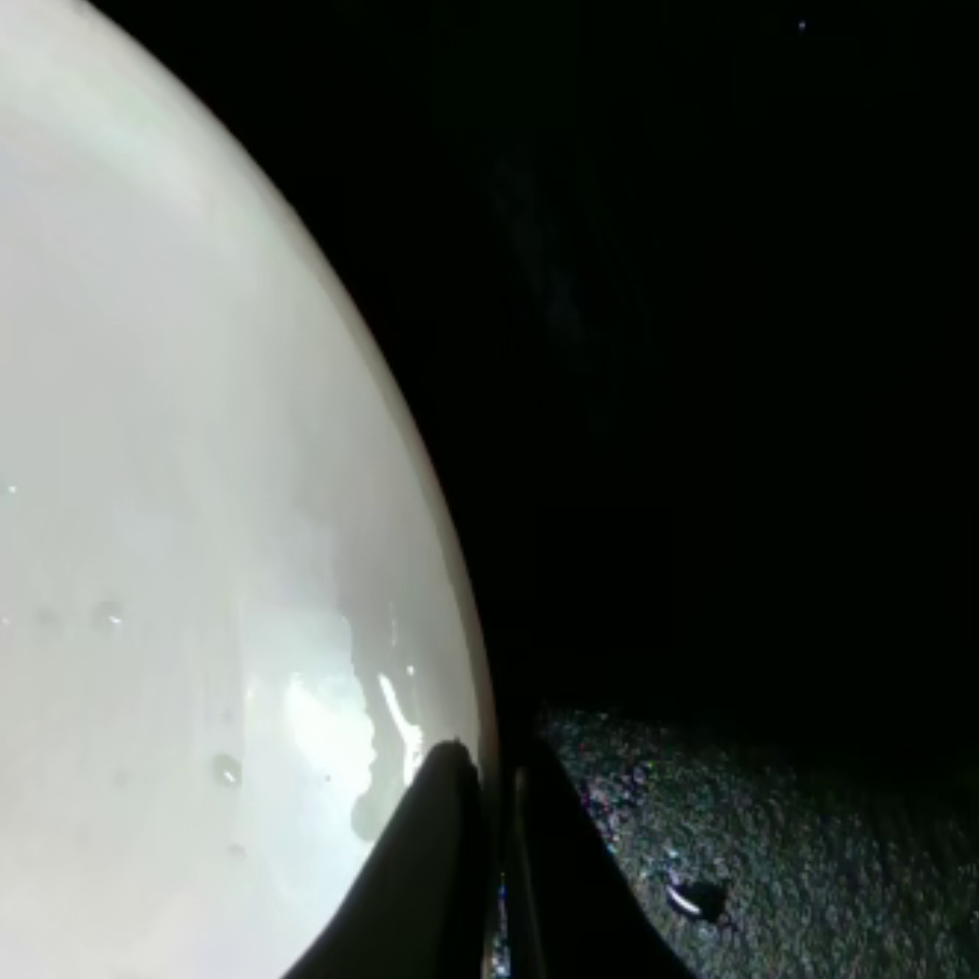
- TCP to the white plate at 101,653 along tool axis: 28mm
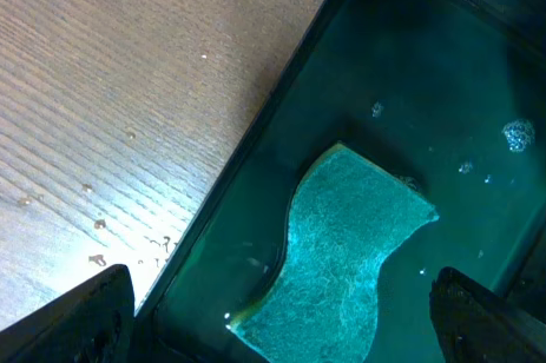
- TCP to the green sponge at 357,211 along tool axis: 94mm
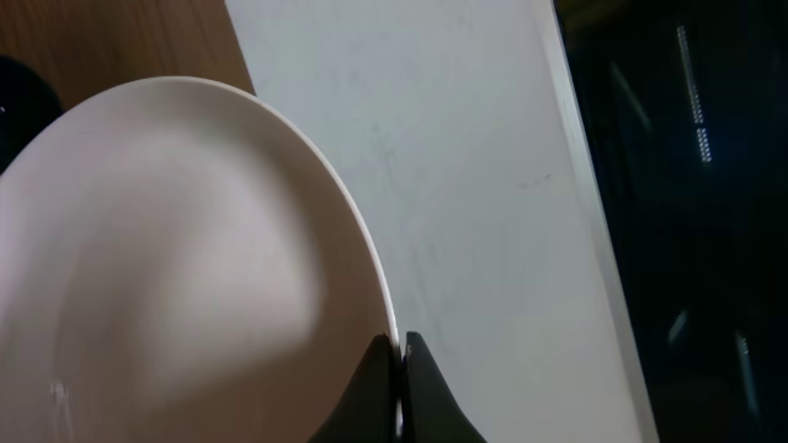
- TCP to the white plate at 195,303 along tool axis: 40mm
